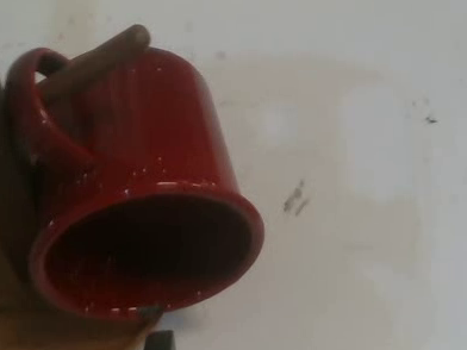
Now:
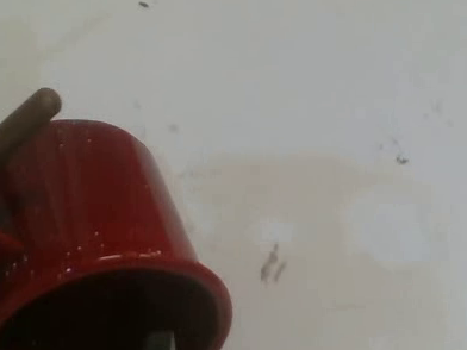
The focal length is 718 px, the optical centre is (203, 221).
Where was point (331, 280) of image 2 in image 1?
[347, 223]
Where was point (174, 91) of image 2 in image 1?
[226, 18]
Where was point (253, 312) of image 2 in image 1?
[272, 241]
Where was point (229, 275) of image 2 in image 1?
[255, 204]
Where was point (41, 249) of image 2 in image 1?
[110, 165]
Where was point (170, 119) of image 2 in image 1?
[219, 47]
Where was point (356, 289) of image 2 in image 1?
[368, 235]
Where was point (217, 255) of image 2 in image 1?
[246, 184]
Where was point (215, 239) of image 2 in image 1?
[246, 169]
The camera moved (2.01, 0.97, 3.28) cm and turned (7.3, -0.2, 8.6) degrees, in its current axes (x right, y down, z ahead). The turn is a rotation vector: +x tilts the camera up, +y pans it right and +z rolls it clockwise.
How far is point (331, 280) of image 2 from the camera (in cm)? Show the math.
Match in image 1: (347, 223)
Lens distortion: small
Without the rotation = (347, 223) rotated by (-7.3, 0.2, -8.6) degrees = (356, 293)
Shift in x = 356 - 331 = 25 px
Pixels from centre = 356 - 203 = 153 px
Depth = (focal length * move right - pixels from centre * move ahead) / shift = (718 * 2.01 - 153 * 3.28) / 25 = (1443.18 - 501.84) / 25 = 941.34 / 25 = 37.7 cm
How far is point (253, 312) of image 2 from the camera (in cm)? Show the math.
Match in image 1: (272, 241)
Lens distortion: small
Without the rotation = (272, 241) rotated by (-7.3, 0.2, -8.6) degrees = (284, 322)
Shift in x = 284 - 253 = 31 px
Pixels from centre = 284 - 203 = 81 px
Depth = (focal length * move right - pixels from centre * move ahead) / shift = (718 * 2.01 - 81 * 3.28) / 31 = (1443.18 - 265.68) / 31 = 1177.5 / 31 = 38.0 cm
